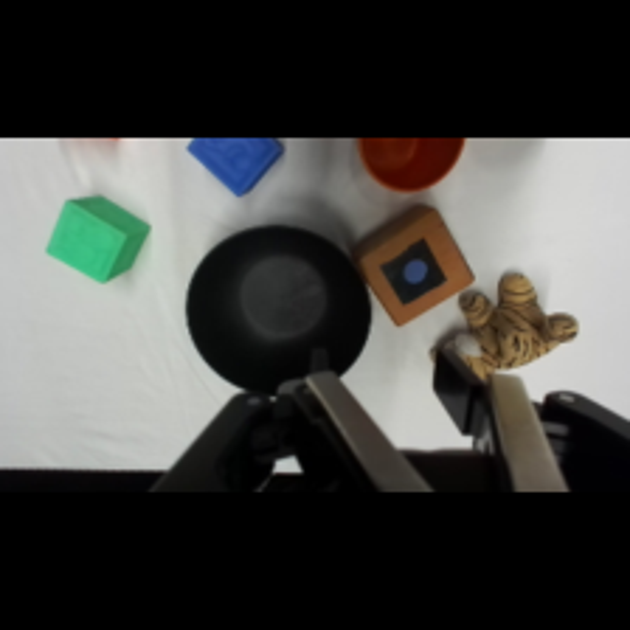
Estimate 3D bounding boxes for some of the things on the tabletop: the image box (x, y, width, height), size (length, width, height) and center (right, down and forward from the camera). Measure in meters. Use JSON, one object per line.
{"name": "green block", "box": [48, 197, 104, 87], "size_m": [0.060, 0.060, 0.053], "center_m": [-0.200, -0.074, 0.329]}
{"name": "tiger plush toy", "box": [453, 276, 126, 106], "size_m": [0.096, 0.087, 0.079], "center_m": [0.196, 0.018, 0.350]}
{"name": "black bowl", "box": [188, 228, 183, 166], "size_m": [0.172, 0.160, 0.055], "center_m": [-0.036, -0.008, 0.353]}

